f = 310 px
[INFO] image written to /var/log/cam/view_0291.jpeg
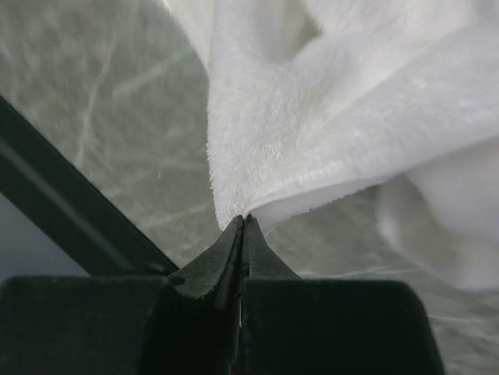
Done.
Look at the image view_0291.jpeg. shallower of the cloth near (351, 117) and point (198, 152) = the cloth near (351, 117)
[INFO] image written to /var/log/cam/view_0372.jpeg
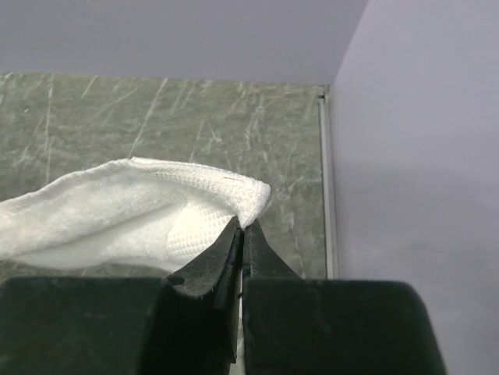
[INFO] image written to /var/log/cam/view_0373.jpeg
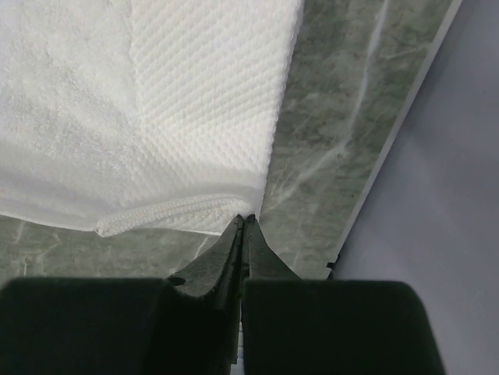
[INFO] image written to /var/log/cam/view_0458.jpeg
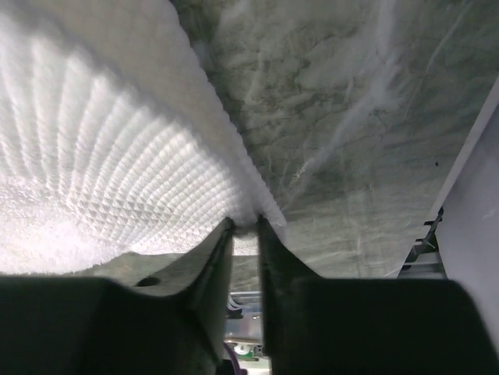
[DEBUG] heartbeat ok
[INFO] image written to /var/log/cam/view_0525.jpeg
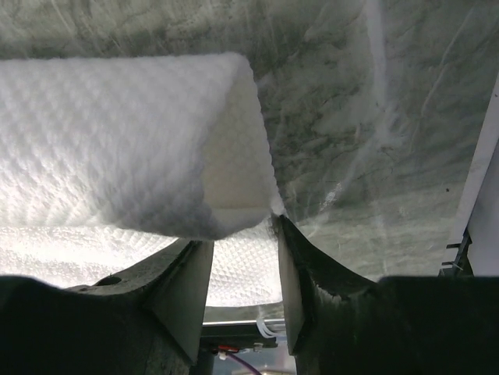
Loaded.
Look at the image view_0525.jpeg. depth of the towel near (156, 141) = 6.1 cm
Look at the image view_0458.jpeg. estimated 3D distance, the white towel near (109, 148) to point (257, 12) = 5.8 cm
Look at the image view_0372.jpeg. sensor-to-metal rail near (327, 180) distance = 60.1 cm
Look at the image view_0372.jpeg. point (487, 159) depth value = 23.5 cm
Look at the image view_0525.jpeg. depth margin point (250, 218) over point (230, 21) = 3.2 cm
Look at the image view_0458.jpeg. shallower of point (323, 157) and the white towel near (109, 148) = the white towel near (109, 148)
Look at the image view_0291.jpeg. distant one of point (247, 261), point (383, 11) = point (383, 11)
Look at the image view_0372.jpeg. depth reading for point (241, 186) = 14.8 cm
